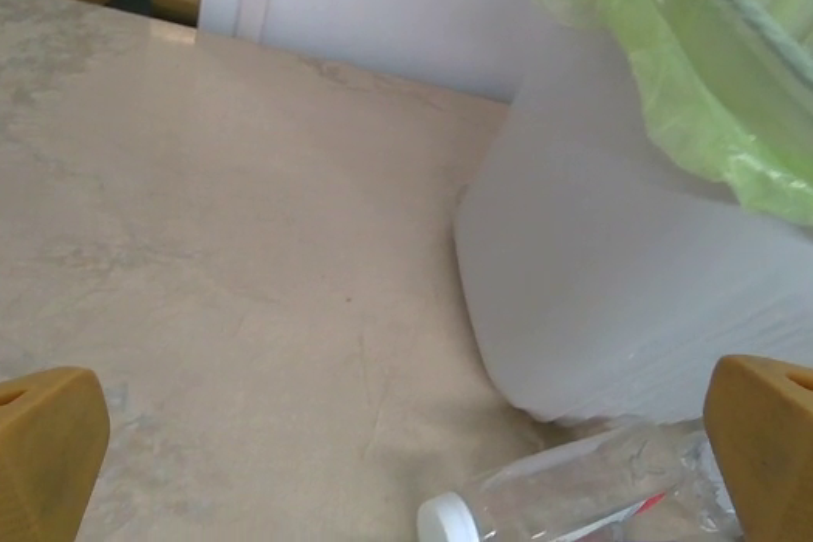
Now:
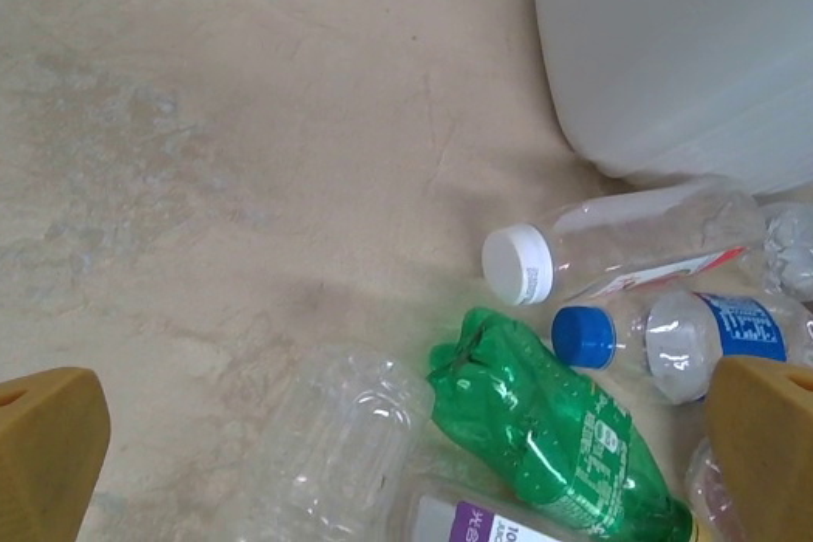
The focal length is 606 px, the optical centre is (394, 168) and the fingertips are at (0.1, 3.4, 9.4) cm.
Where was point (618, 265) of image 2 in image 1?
[544, 530]
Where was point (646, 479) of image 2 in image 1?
out of view
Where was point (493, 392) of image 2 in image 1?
out of view
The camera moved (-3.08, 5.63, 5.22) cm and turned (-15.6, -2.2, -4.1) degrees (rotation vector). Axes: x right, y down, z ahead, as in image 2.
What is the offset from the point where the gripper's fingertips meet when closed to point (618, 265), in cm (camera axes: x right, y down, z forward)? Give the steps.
Same point in image 1: (544, 530)
Lens distortion: small
Corrected for the turn = (544, 530) rotated by (15.6, 2.2, 4.1) degrees = (532, 345)
Shift in x = 532 - 618 = -86 px
Pixels from centre = 532 - 394 = 138 px
Depth = (focal length * move right - pixels from centre * move ahead) / shift = (606 * (-3.08) - 138 * 5.22) / (-86) = (-1866.48 - 720.36) / (-86) = -2586.84 / (-86) = 30.1 cm
Right of the camera = (x - centre x) * depth / focal length = (618 - 394) * 30.1 / 606 = 11.1 cm
Down from the camera = (y - centre y) * depth / focal length = (265 - 168) * 30.1 / 606 = 4.8 cm
From the fingertips = (right, down, depth) - fingertips = (11.1, 4.8, 30.1) - (0.1, 3.4, 9.4) = (11.0, 1.4, 20.7) cm
Is that point where the fingertips would close? no
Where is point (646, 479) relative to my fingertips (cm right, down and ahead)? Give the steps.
Same point in image 1: out of view, so can't triangulate
Estimated depth ~ 28.4 cm
Right of the camera ~ 12.0 cm
Down from the camera ~ 14.8 cm
From the fingertips = (right, down, depth) - fingertips = (12.0, 14.8, 28.4) - (0.1, 3.4, 9.4) = (11.9, 11.4, 19.0) cm
Is that point where the fingertips would close? no
